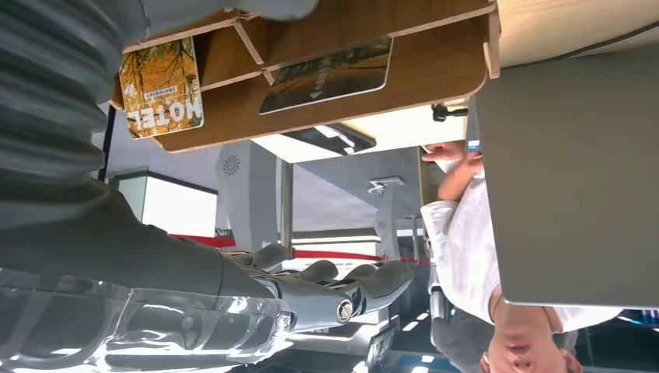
What depth does the camera see pixel (x=623, y=88) at?
Answer:
Estimated at 30.5 cm.
What depth does the camera see pixel (x=522, y=194) at?
Answer:
Estimated at 28.9 cm.
What depth does the camera see pixel (x=440, y=86) at?
Answer:
Estimated at 15.4 cm.
What depth does the camera see pixel (x=567, y=238) at?
Answer:
Estimated at 26.2 cm.
What depth does the camera see pixel (x=620, y=91) at?
Answer:
Estimated at 30.4 cm.
What depth does the camera see pixel (x=618, y=130) at?
Answer:
Estimated at 28.8 cm.
